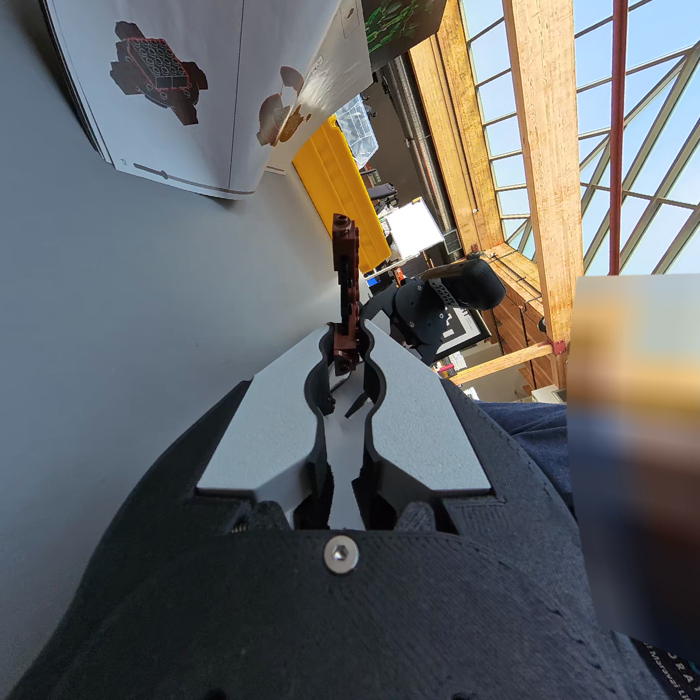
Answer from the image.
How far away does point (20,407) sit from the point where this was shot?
It's about 3.3 inches away.
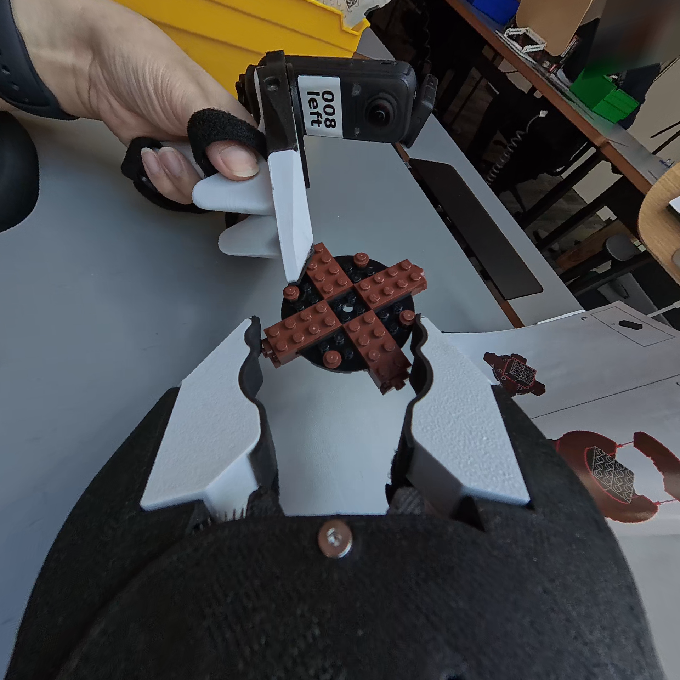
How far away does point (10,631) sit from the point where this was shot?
It's about 4.2 inches away.
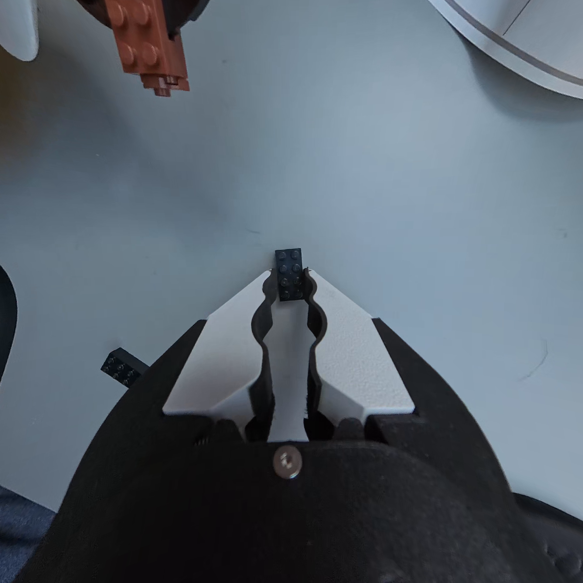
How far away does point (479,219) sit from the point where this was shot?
It's about 5.8 inches away.
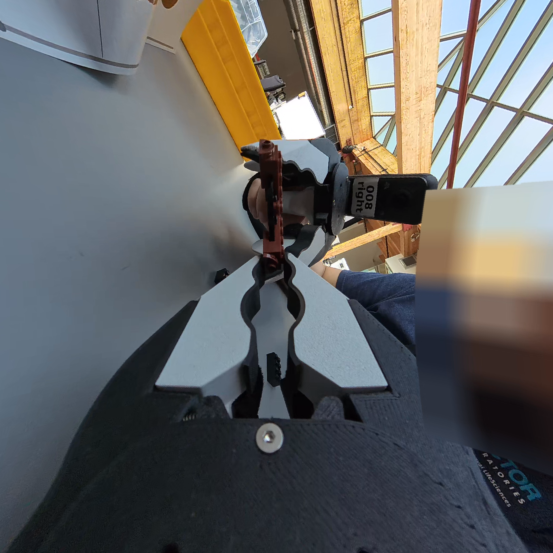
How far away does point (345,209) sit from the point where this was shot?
It's about 10.4 inches away.
